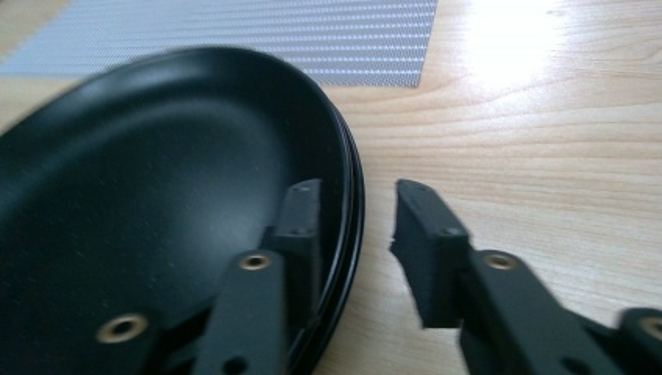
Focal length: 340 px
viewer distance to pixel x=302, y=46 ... 26 centimeters
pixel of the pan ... x=155, y=194
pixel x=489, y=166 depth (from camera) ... 16 centimeters
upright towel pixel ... no upright towel in this image
